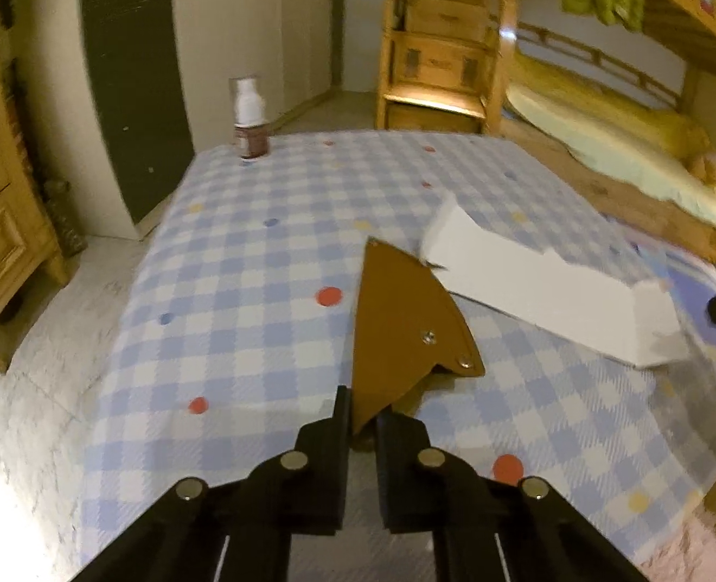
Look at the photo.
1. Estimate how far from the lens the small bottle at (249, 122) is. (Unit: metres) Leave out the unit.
0.303
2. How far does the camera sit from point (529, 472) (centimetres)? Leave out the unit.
11.7
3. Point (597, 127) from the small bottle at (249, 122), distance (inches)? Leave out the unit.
55.6
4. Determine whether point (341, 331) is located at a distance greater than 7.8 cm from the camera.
Yes.
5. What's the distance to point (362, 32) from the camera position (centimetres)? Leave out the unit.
204.8
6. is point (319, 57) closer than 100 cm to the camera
No.
